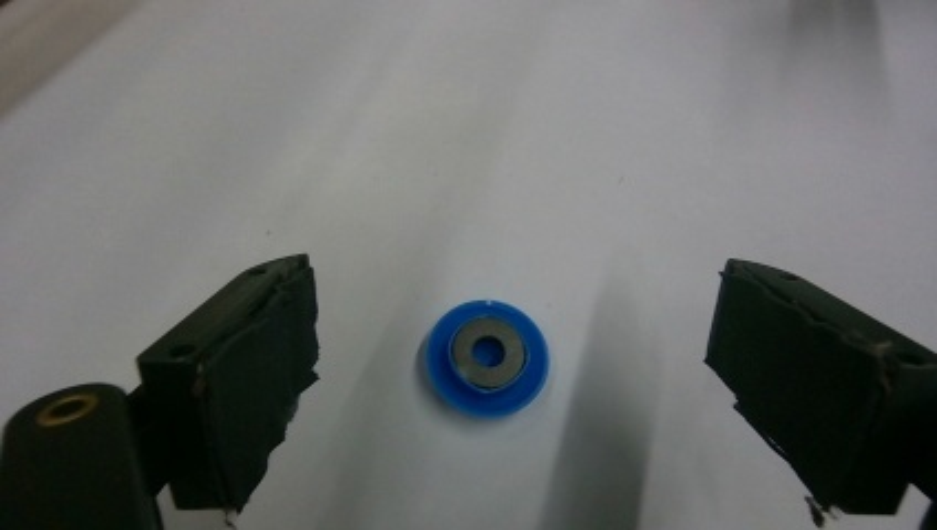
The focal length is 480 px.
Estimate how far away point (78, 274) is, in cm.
12.3
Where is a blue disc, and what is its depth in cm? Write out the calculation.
Location: (496, 396)
Edge pixels: (425, 358), (546, 358)
Size in pixels = 546 − 425 = 121 px
True size ≈ 2.9 cm
Distance = focal length × true size / size in pixels = 480 × 2.9 / 121 = 11.5 cm
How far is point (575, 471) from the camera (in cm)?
11.0
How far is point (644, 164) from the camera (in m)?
0.159
